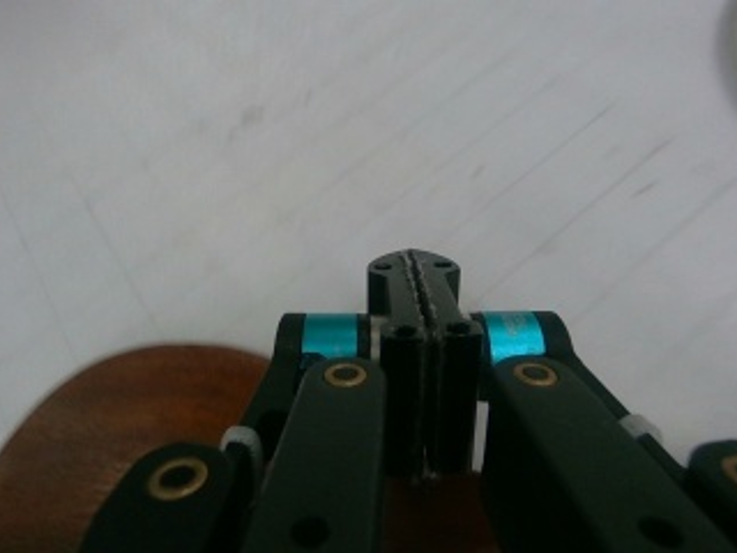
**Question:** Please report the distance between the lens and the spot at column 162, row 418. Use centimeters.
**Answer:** 12.2

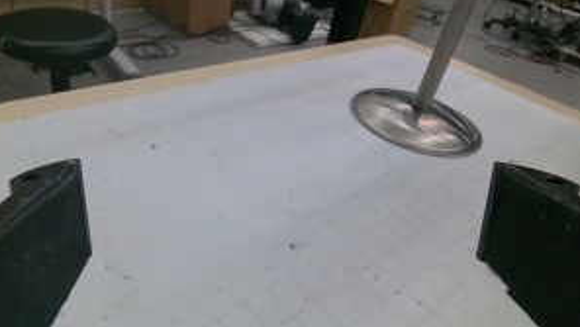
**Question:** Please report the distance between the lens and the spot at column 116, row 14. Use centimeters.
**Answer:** 244.3

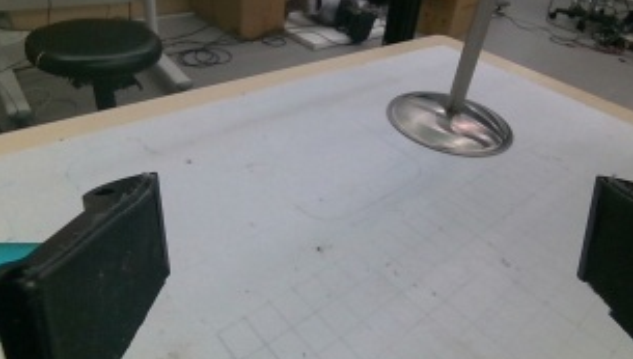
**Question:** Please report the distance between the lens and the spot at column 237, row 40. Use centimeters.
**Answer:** 243.0

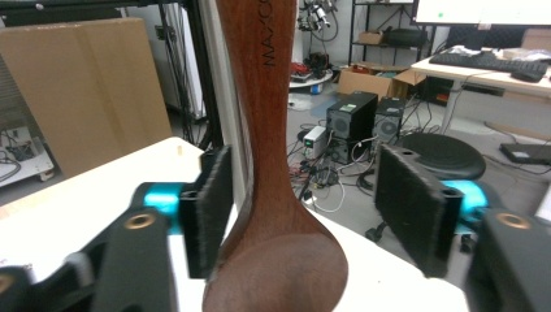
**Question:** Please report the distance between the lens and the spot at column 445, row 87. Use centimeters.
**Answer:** 256.1

